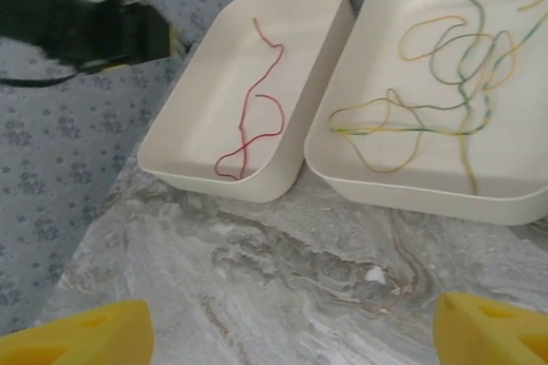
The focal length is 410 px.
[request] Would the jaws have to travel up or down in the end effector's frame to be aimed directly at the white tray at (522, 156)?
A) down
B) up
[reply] A)
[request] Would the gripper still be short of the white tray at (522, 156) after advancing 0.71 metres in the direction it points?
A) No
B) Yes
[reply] A)
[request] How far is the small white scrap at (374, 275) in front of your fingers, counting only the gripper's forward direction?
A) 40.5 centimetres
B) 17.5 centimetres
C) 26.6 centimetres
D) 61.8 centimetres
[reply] C)
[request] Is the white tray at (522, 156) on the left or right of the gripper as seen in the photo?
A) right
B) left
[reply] A)
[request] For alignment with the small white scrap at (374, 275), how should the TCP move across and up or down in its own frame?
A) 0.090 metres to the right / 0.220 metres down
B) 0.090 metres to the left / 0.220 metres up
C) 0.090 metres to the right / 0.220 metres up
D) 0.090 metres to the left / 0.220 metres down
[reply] A)
